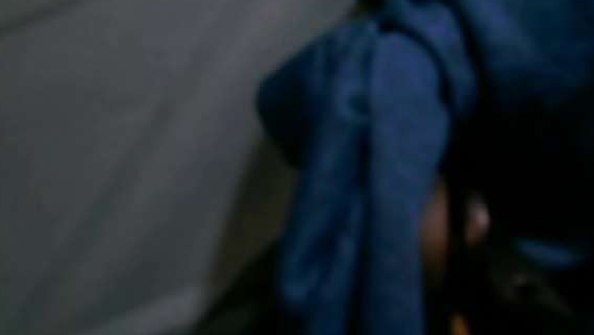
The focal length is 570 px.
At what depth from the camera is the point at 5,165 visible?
8.81 inches

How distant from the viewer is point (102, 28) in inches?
9.13

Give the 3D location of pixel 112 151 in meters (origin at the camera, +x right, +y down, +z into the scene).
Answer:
(-0.066, -0.004, 0.226)

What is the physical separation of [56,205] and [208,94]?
0.222ft

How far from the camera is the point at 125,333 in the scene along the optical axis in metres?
0.217

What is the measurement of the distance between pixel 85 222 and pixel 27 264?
24 mm

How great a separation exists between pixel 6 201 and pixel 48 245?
20 millimetres

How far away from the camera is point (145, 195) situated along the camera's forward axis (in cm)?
22.5

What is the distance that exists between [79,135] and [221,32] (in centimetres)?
6.4

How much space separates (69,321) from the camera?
0.217 metres

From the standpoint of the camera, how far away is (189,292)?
0.220 meters

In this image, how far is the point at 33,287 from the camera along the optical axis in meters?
0.218

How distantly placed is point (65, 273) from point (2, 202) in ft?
0.106

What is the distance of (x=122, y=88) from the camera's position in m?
0.229

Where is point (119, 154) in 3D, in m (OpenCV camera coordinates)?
(-0.063, -0.003, 0.226)

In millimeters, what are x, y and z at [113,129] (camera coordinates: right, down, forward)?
(-65, -12, 227)

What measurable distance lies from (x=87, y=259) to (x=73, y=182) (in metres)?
0.028

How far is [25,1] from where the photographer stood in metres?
0.232
